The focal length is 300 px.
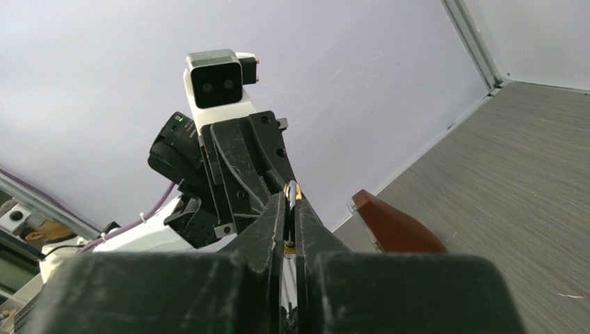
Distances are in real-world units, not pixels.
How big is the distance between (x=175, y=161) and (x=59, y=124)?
523 millimetres

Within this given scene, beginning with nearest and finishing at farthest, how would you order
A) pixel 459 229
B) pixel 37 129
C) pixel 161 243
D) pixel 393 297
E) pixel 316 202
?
pixel 393 297 → pixel 161 243 → pixel 459 229 → pixel 37 129 → pixel 316 202

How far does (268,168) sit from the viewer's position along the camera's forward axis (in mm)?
233

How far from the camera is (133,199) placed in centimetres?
74.8

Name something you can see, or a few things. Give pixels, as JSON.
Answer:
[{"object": "shackle", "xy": [290, 190]}]

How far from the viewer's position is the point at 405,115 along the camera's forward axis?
31.72 inches

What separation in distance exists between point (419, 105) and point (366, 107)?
15.1 cm

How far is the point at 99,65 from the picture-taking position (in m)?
0.622

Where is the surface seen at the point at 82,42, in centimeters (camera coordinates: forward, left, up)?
(60.2, 43.3, 25.3)

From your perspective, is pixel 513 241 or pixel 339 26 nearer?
pixel 513 241

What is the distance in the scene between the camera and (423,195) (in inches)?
26.89

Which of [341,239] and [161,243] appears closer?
[161,243]

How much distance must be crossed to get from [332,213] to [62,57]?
732 mm

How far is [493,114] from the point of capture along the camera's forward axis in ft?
2.295

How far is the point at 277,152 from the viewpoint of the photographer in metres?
0.243

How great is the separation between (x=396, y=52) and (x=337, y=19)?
0.559 feet

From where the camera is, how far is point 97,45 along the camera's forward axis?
0.609m

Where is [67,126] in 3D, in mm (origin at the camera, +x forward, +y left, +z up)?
(655, 505, 92)
